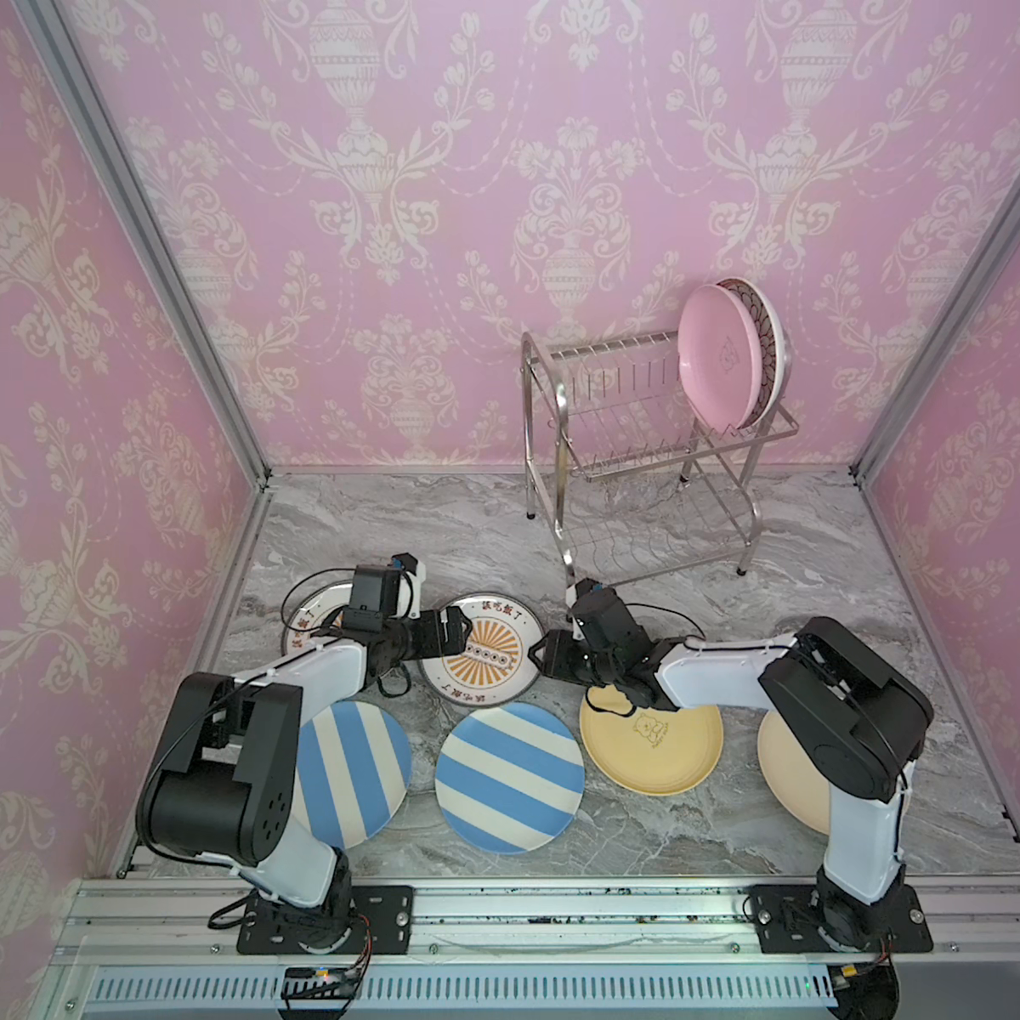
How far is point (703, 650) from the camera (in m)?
0.671
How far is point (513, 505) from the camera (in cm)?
118.2
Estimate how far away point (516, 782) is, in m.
0.859
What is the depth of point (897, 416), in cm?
115.7
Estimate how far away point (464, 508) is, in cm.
118.3
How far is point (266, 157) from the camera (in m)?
0.836
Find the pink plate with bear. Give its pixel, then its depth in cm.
(707, 337), 90.5 cm
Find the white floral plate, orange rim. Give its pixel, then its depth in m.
(773, 335), 0.767 m
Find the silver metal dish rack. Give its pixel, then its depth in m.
(637, 489), 1.211 m
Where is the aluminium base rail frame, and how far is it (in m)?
(474, 951), 0.736 m
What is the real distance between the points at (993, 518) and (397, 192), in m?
0.987
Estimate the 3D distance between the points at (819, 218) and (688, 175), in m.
0.205
